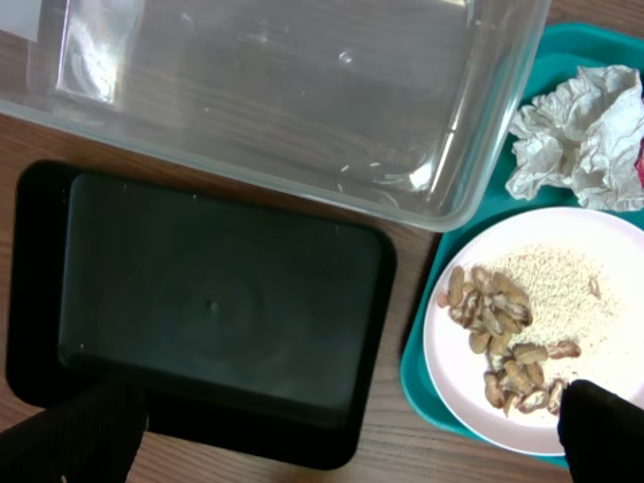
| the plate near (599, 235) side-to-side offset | right 17 cm |
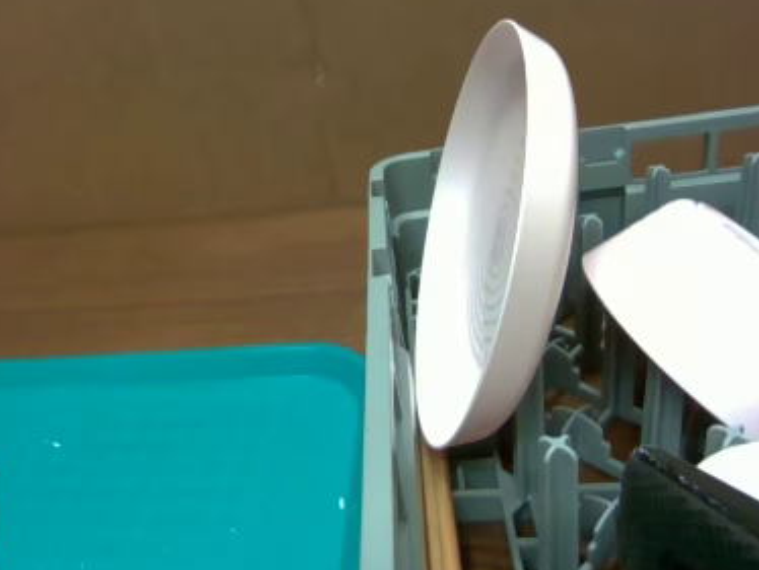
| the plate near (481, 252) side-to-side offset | right 9 cm |
